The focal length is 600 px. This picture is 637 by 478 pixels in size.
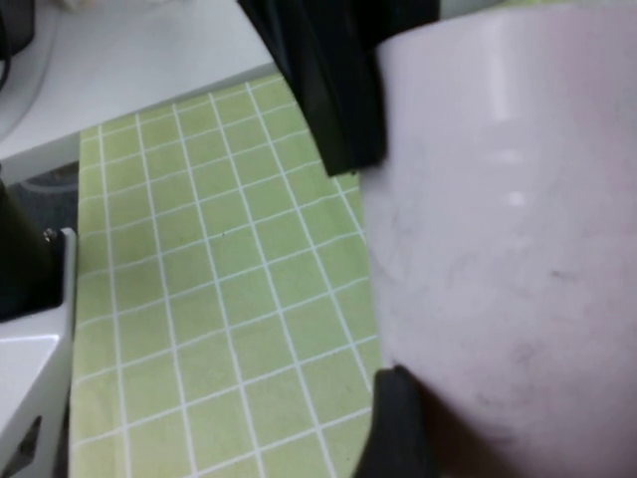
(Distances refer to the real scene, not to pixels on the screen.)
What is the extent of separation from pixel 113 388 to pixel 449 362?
367mm

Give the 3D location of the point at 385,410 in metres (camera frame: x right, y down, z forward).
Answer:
(0.012, 0.026, 0.095)

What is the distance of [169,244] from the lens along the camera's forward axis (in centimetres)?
50.6

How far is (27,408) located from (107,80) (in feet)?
1.286

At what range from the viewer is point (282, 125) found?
22.87 inches

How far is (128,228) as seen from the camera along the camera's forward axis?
20.78 inches

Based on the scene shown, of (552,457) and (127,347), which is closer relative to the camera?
(552,457)

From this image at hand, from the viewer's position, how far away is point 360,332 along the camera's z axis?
1.354 ft

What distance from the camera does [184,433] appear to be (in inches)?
15.32

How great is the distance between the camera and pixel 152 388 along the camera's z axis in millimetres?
416

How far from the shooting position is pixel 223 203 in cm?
52.6

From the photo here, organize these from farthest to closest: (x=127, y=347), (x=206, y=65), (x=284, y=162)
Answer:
(x=206, y=65)
(x=284, y=162)
(x=127, y=347)

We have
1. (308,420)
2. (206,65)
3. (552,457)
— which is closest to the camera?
(552,457)

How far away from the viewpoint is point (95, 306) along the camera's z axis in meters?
0.476

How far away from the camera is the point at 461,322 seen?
0.322 ft

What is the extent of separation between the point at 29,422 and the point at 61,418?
0.025 meters

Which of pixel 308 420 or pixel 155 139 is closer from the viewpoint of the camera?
pixel 308 420

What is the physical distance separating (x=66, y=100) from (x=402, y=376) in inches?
25.84

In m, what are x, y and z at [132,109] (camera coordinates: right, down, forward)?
(-0.188, -0.146, 0.639)

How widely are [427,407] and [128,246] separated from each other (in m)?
0.442

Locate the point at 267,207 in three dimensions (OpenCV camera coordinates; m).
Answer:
(-0.037, -0.034, 0.512)

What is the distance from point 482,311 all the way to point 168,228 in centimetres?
44.9

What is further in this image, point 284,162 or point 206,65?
point 206,65
